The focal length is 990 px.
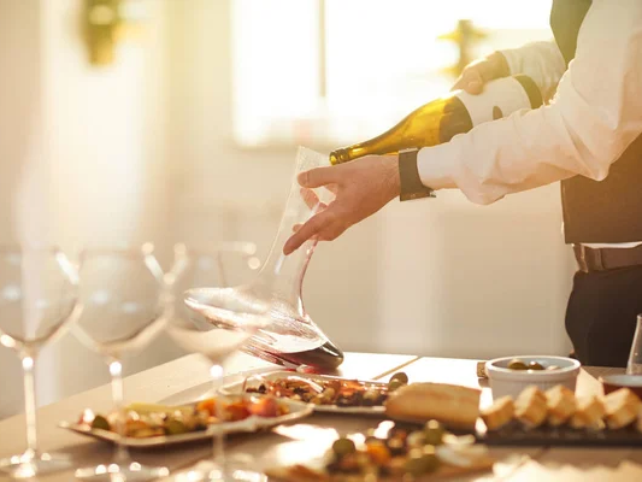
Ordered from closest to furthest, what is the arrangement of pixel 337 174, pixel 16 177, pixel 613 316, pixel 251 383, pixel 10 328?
pixel 10 328 < pixel 251 383 < pixel 337 174 < pixel 613 316 < pixel 16 177

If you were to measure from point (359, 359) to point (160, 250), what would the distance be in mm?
2551

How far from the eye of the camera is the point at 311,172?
142 centimetres

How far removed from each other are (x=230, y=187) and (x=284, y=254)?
273cm

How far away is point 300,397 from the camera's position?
3.86ft

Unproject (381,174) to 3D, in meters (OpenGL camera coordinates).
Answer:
(0.09, 0.11, -1.56)

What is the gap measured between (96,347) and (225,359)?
12cm

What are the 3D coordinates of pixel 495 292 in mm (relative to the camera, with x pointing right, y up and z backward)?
(657, -192, -3732)

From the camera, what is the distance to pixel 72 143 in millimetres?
3559

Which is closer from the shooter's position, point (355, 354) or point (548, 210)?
point (355, 354)

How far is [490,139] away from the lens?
1473mm

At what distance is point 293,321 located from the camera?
1373 millimetres

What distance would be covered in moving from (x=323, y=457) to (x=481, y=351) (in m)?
2.96

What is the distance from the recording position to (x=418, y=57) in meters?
3.87

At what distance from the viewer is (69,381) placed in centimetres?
358

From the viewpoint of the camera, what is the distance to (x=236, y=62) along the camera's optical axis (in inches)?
158

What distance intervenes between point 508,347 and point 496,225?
46cm

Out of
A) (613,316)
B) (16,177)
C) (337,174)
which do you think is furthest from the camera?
(16,177)

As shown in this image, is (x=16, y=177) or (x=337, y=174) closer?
(x=337, y=174)

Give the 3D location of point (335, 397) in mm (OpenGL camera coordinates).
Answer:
(17, -182, -1161)

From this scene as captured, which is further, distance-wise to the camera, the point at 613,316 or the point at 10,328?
the point at 613,316

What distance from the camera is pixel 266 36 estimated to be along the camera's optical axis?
4.02 metres

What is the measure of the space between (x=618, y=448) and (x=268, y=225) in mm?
3064
